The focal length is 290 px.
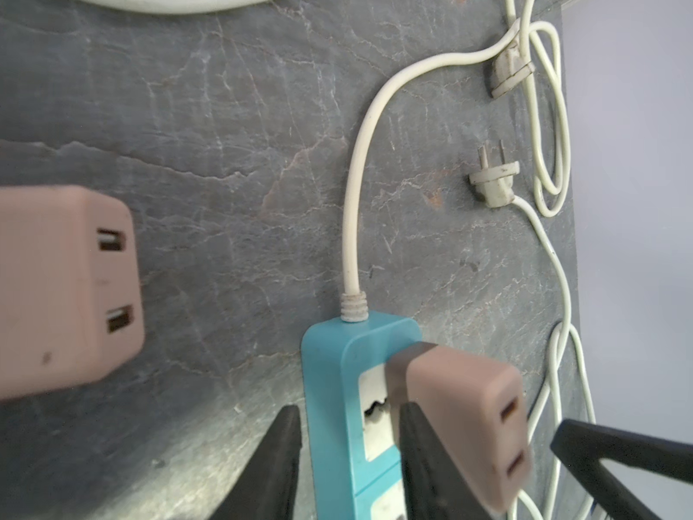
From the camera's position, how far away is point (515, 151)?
0.283 m

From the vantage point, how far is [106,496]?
92 millimetres

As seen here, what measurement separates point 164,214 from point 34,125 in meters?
0.039

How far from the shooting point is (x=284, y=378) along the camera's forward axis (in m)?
0.130

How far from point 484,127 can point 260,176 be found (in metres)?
0.208

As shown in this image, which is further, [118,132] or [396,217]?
[396,217]

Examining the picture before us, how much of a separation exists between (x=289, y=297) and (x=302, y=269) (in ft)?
0.044

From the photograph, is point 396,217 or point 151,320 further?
point 396,217

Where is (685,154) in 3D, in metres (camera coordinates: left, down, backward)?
(-0.413, -0.120, -0.355)

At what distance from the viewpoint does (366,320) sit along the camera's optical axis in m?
0.137

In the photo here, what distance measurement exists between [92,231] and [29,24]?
72 millimetres

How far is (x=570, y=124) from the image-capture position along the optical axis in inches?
16.87

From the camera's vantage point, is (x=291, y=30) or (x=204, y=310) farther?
(x=291, y=30)

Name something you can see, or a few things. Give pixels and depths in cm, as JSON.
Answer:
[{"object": "blue power strip", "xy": [328, 360], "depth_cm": 11.7}]

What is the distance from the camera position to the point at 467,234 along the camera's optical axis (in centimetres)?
22.4

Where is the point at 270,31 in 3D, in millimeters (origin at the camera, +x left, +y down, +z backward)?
(35, -96, -130)

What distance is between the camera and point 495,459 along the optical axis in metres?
0.092

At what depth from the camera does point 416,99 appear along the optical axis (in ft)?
0.633
